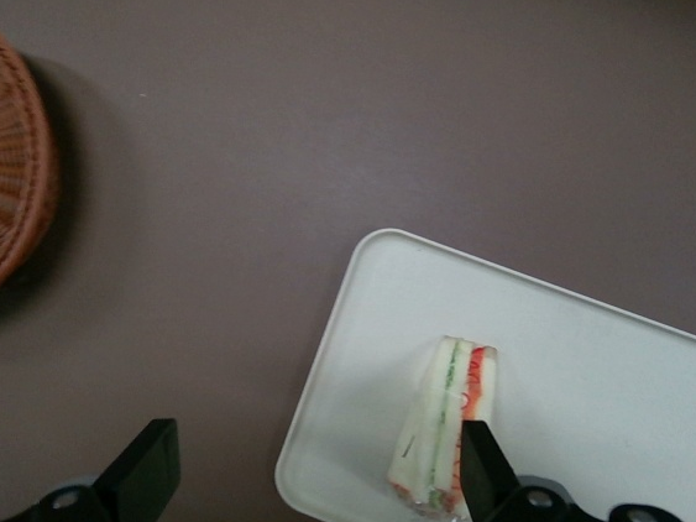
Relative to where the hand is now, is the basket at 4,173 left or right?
left
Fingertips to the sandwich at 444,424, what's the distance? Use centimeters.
about 22.3cm
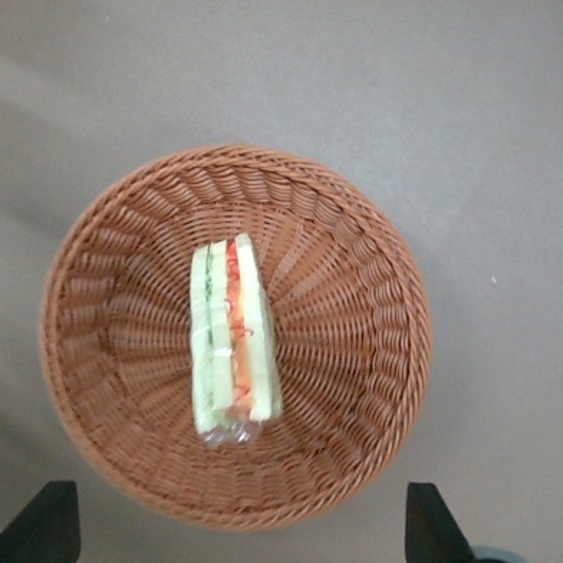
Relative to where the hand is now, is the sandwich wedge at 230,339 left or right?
left
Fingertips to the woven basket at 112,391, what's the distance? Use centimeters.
about 32.8cm
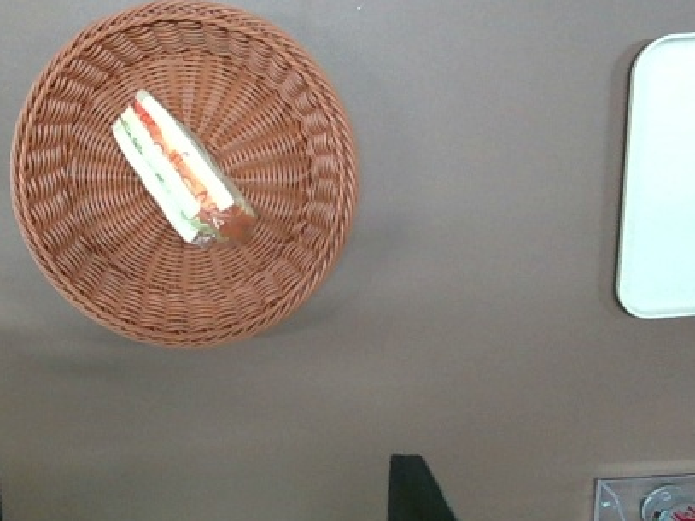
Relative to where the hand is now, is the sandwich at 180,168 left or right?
left
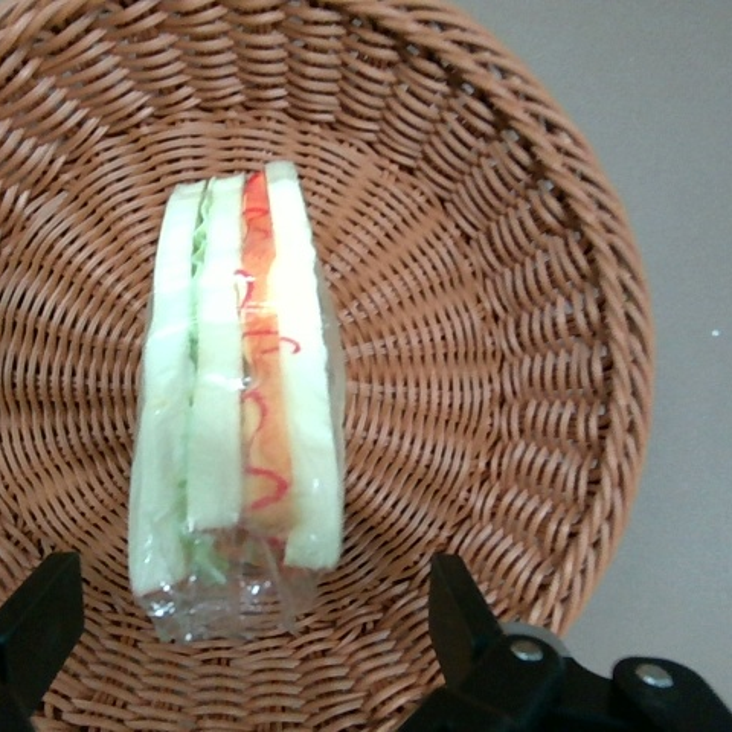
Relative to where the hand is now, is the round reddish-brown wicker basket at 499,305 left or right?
right
